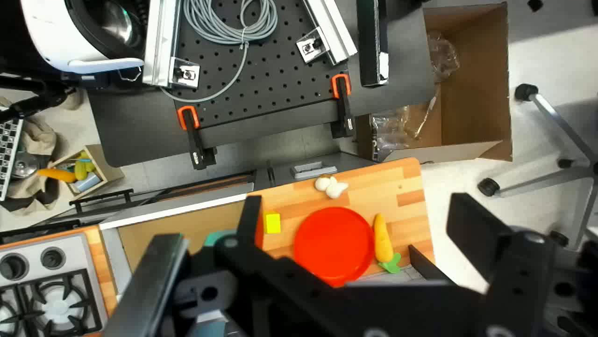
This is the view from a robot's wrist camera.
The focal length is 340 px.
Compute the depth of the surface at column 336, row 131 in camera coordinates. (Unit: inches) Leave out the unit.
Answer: 26.2
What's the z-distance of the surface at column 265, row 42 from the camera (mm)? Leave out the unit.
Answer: 595
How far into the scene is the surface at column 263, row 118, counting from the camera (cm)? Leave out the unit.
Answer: 61.5
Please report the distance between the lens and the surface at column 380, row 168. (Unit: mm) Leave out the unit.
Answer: 777
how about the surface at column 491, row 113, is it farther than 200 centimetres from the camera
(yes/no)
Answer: No
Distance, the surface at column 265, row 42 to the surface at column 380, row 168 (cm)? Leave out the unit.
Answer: 37.3
